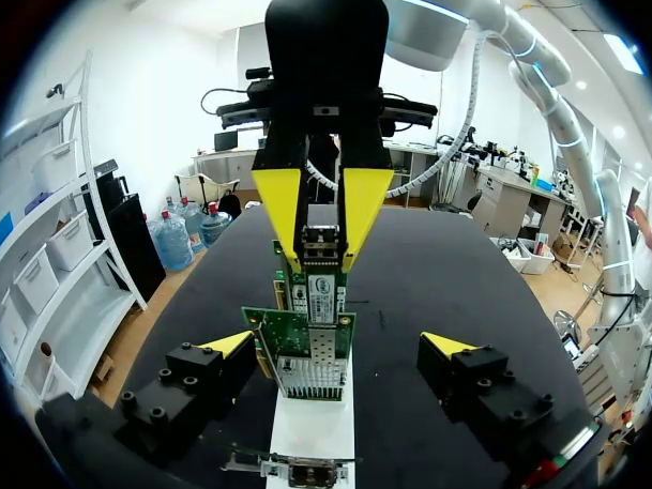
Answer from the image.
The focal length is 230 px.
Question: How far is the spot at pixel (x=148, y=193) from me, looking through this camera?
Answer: 161.4 centimetres.

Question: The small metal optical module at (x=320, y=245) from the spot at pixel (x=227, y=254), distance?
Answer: 39.8 centimetres.

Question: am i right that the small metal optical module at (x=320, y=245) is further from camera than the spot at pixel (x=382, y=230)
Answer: No.

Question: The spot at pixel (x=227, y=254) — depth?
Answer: 43.4 centimetres.

